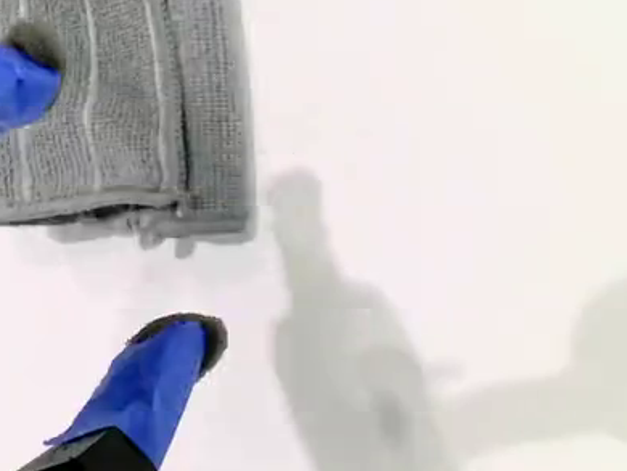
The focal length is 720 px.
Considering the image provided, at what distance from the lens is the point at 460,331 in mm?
189

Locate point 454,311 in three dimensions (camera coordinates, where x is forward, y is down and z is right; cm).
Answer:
(18.9, 1.9, 3.6)

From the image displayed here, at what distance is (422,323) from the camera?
7.51 inches

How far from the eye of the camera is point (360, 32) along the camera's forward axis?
0.585ft

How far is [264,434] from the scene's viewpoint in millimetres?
201

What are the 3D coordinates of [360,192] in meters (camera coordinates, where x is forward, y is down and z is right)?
(0.187, -0.011, 0.012)

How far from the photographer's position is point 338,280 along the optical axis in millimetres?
193

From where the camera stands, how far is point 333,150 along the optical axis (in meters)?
0.185

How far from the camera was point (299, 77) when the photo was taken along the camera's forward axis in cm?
18.0

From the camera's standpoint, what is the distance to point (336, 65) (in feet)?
0.590

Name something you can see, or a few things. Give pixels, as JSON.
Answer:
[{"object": "towel", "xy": [90, 50]}]
